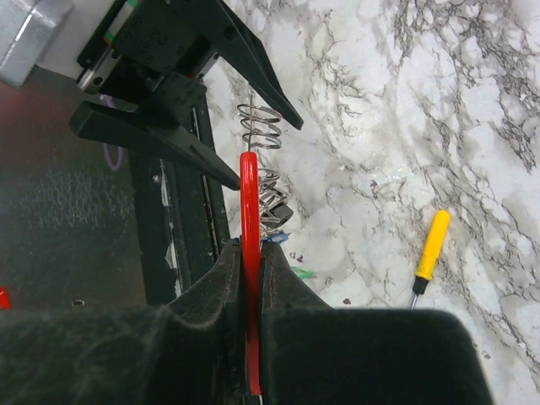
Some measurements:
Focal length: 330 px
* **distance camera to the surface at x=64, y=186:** 596 mm
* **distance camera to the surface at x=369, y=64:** 452 mm
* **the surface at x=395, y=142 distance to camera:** 425 mm
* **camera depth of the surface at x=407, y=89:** 430 mm
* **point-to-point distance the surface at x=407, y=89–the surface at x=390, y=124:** 51 mm
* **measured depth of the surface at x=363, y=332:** 31 mm
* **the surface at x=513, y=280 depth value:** 362 mm
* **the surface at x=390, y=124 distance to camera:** 431 mm
